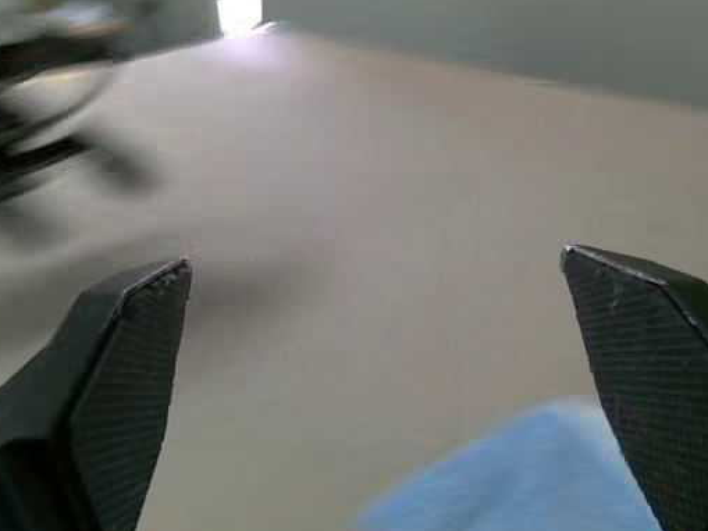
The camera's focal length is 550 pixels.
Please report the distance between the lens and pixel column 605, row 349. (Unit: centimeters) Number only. 9.1
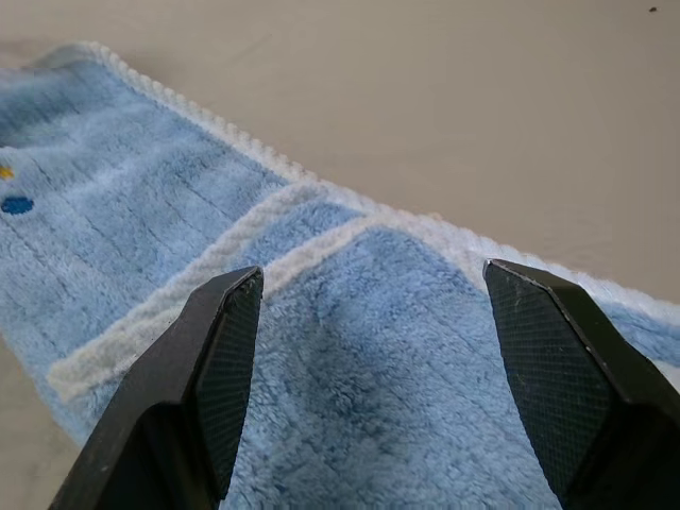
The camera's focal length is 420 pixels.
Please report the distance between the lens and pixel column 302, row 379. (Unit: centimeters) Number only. 10.9
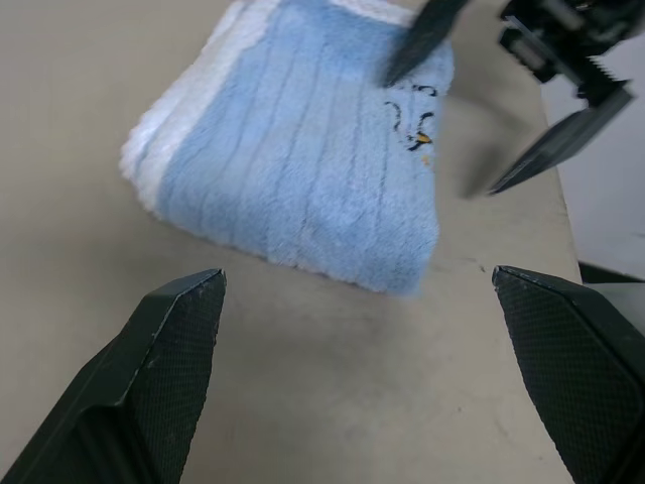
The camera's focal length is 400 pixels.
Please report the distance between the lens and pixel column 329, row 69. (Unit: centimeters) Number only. 18.6
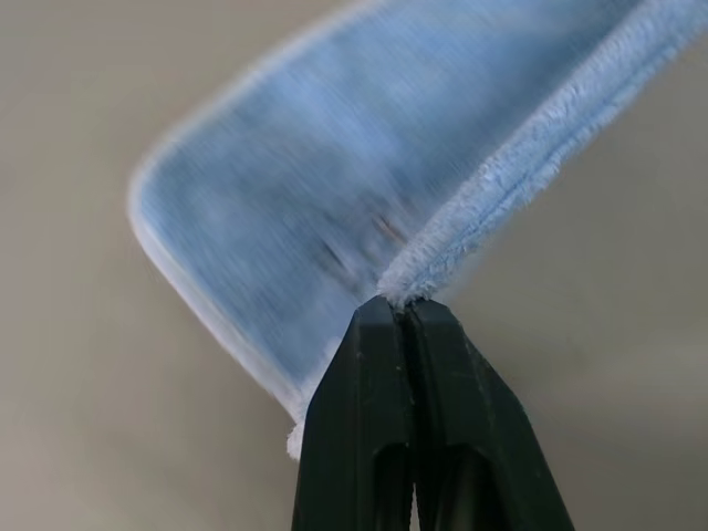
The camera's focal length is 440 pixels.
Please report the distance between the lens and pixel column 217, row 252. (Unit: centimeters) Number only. 15.9
